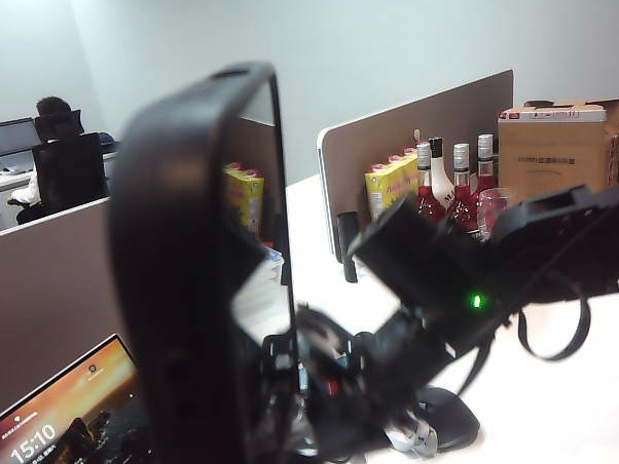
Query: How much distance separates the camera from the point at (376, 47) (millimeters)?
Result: 2420
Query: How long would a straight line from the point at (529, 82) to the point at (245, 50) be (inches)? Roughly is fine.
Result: 71
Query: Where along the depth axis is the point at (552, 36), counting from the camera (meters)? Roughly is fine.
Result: 1.88
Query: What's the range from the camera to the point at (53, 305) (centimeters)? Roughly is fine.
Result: 63
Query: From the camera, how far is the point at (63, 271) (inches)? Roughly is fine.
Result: 25
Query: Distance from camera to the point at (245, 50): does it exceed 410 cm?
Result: no
